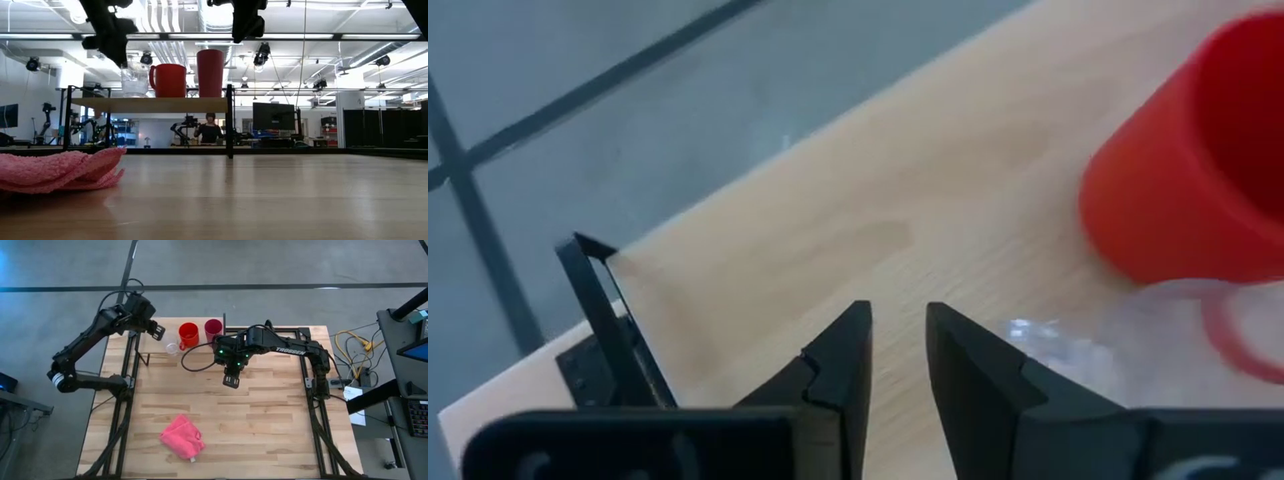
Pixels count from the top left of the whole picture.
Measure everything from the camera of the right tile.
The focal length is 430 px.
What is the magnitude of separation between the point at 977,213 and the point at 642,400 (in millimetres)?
179

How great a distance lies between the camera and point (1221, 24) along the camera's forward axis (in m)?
0.25

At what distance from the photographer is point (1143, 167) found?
0.17m

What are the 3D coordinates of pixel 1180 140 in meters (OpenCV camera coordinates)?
(0.105, -0.034, 0.141)

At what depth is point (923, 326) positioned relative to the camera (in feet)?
0.71

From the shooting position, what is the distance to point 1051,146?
0.23m

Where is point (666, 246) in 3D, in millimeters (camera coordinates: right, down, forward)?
(-99, 1, 220)

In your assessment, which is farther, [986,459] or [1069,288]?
[1069,288]

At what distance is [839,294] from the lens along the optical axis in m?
0.22

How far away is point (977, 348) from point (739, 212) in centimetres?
17.4

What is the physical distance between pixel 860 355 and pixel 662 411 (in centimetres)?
4.3

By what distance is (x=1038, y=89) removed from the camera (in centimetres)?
24.5

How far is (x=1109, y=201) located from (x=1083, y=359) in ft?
0.26

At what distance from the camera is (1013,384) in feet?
0.21

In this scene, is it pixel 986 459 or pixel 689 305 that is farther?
pixel 689 305

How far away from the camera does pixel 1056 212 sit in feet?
0.74

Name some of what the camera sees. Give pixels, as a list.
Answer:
- clear cup (1124, 335)
